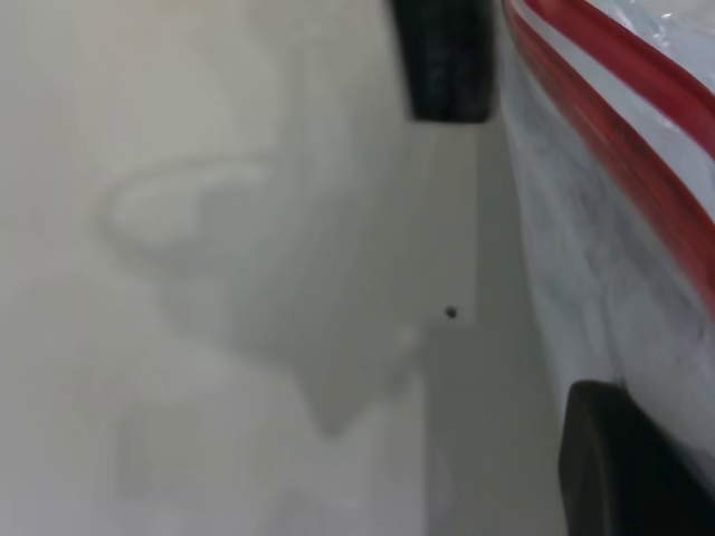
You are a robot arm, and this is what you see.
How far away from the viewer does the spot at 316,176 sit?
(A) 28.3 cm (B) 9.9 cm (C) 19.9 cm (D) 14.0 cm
(A)
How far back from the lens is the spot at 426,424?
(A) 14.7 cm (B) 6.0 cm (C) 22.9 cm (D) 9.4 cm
(C)
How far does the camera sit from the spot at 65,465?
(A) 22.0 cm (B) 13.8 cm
(A)
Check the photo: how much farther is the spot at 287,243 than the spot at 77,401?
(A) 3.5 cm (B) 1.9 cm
(A)
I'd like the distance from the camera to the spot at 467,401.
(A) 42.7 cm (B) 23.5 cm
(B)
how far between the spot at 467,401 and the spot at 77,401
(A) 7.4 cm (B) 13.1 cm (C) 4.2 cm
(B)
